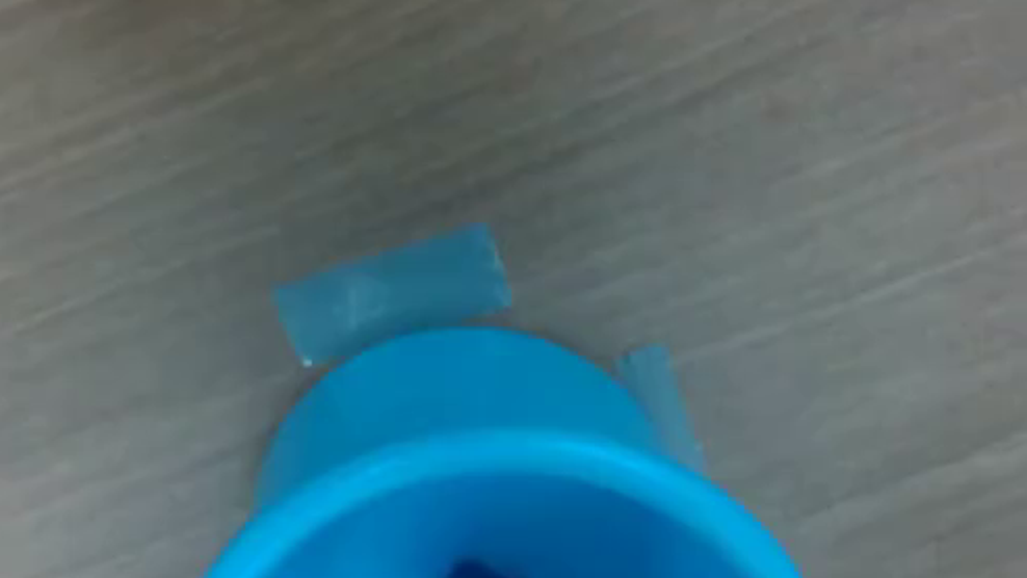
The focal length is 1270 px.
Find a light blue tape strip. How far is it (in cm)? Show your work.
Pixel: (441, 279)
Endpoints: (285, 328), (500, 263)
Apparent span = √((500 - 285)² + (328 - 263)²) = 225 px
True span ≈ 4.4 cm
Depth = focal length · true span / apparent span = 1270 · 4.4 / 225 = 24.8 cm
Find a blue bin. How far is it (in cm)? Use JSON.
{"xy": [470, 443], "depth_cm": 17.8}
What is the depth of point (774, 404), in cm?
25.3
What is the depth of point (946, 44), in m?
0.232
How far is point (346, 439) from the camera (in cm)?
19.9
